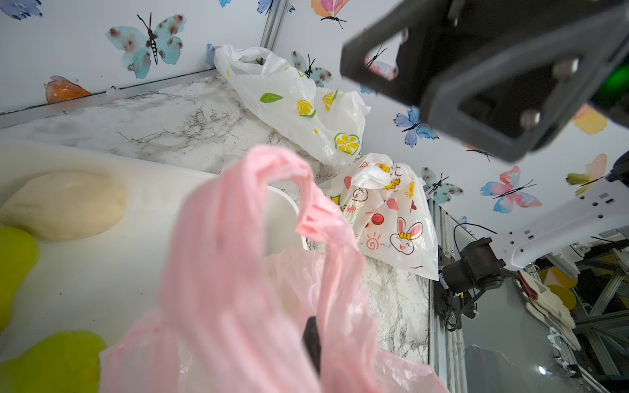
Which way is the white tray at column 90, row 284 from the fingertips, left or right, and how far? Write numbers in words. Twenty-five centimetres left.
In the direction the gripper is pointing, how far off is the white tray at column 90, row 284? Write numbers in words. Eleven centimetres.
